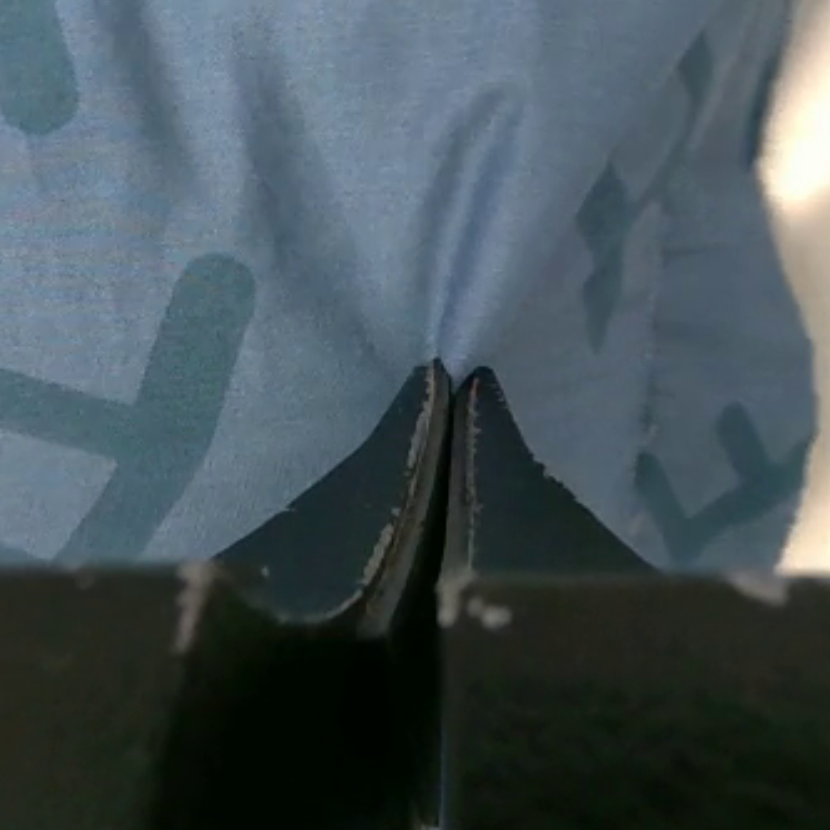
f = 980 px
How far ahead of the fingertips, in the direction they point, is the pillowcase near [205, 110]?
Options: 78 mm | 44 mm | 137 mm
78 mm
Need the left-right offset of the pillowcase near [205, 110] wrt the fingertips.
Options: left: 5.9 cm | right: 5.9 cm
left: 5.9 cm
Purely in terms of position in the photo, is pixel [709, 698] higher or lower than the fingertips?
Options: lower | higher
lower
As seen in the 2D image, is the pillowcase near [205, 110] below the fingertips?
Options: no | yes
no
